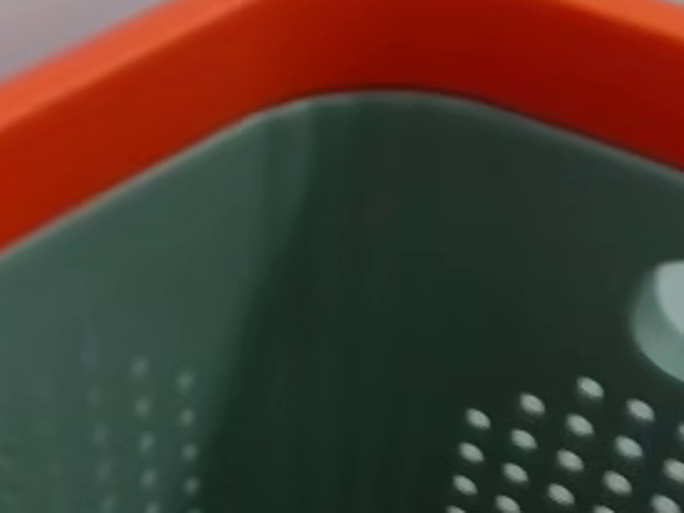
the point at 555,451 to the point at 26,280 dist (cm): 11.3
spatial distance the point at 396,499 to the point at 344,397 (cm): 3.2
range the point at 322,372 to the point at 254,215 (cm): 4.5
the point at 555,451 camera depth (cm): 29.9
